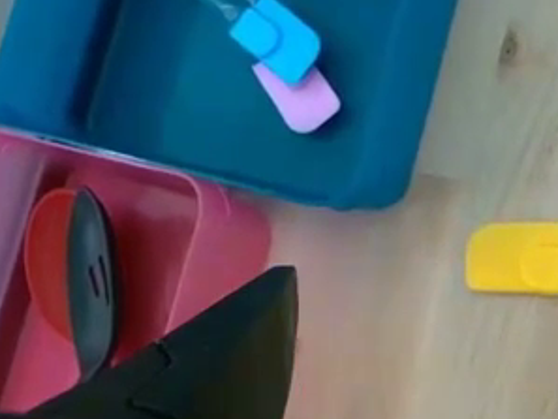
What's the camera depth reading for pixel (200,327)? No need to be exact. Reply in plain English. Answer: In camera coordinates, pixel (200,327) has a depth of 3 inches.
Does the camera see pixel (162,113) at a greater distance than pixel (414,260)? Yes or no? Answer: yes
Given pixel (102,111) and pixel (258,374), return the one farther from the camera. Reply in plain English. Answer: Out of pixel (102,111) and pixel (258,374), the one further from the camera is pixel (102,111).
